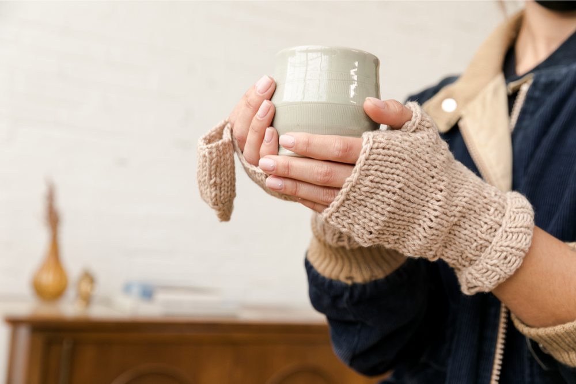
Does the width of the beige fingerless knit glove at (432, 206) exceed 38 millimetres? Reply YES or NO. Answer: YES
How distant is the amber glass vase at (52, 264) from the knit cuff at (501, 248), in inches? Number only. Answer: 38.5
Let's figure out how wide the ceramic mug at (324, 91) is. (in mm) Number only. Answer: 83
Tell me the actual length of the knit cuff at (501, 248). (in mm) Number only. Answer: 87
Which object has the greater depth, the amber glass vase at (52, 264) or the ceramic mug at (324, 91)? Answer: amber glass vase
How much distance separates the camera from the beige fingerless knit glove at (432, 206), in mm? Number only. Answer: 526
